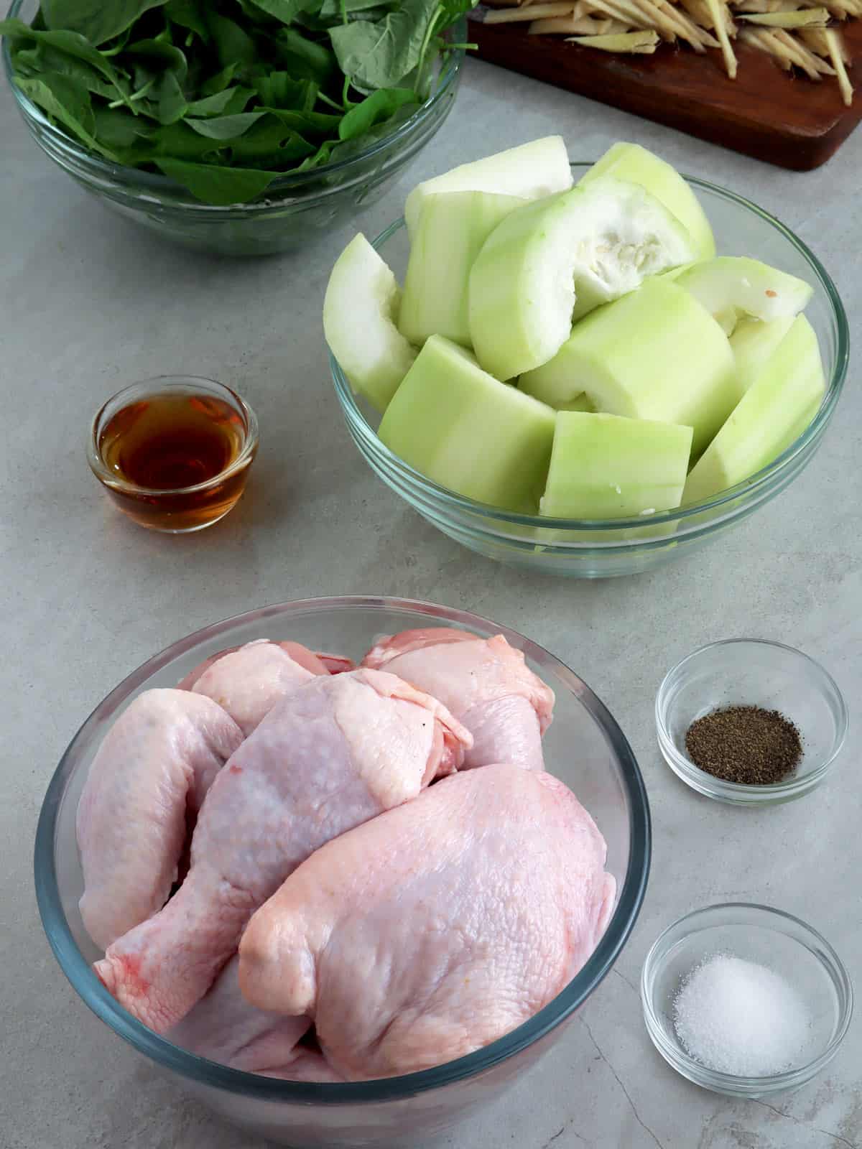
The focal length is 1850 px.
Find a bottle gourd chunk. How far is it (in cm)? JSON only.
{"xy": [564, 268], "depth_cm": 72.5}
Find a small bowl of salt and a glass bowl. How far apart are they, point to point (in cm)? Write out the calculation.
Small bowl of salt: at (746, 999), depth ≈ 65.4 cm
Glass bowl: at (638, 531), depth ≈ 71.2 cm
Offset in the image plane ≈ 17.0 cm
Depth offset = 71.2 − 65.4 = 5.8 cm
Distance = √(offset in the image plane² + depth offset²) = √(17.0² + 5.8²) = 18.0 cm
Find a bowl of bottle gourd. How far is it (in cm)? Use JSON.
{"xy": [591, 376], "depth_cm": 71.9}
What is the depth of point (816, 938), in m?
0.665
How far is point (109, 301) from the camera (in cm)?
90.5
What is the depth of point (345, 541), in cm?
79.7
